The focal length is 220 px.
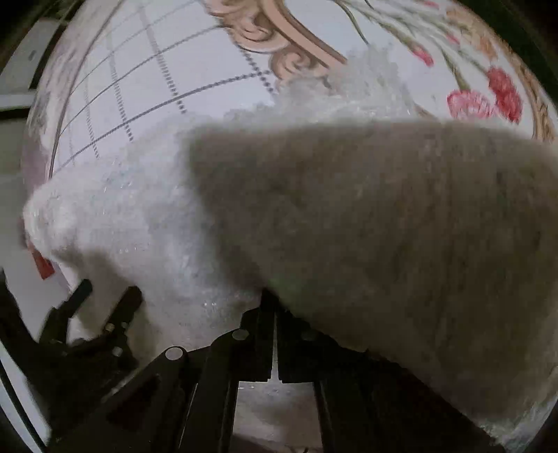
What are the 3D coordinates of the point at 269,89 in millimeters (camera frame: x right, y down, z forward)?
(-2, -90, 105)

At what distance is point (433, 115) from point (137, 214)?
220mm

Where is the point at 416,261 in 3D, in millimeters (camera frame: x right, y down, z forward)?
(78, 11, 99)

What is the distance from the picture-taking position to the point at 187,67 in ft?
0.366

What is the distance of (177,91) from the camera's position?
0.389ft

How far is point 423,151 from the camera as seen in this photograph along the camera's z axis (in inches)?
3.53

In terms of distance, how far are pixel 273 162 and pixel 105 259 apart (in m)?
0.195

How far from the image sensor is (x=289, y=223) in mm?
119

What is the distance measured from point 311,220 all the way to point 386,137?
6.4 centimetres

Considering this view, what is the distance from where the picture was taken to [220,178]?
4.96 inches

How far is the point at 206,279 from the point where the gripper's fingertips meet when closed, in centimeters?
5.2

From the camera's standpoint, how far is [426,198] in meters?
0.093

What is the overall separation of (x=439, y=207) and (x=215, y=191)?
132 mm

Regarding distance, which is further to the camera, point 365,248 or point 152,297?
point 152,297

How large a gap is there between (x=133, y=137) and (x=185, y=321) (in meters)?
0.160

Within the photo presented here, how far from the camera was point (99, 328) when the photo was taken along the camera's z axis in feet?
0.653

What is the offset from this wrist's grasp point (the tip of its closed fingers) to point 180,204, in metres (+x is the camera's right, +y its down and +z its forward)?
(-0.064, -0.062, 0.009)

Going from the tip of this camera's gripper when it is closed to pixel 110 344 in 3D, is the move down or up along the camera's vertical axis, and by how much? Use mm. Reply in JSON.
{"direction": "down", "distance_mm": 46}

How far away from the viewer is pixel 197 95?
0.116 metres

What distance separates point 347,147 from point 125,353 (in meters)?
0.213

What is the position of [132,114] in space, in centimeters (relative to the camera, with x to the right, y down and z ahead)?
(-12.0, -11.0, 13.4)

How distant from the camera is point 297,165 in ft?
0.368

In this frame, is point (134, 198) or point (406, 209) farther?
point (134, 198)

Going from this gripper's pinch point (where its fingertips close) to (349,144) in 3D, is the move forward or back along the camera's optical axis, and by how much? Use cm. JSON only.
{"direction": "back", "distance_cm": 2.7}

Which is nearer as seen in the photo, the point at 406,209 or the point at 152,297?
the point at 406,209
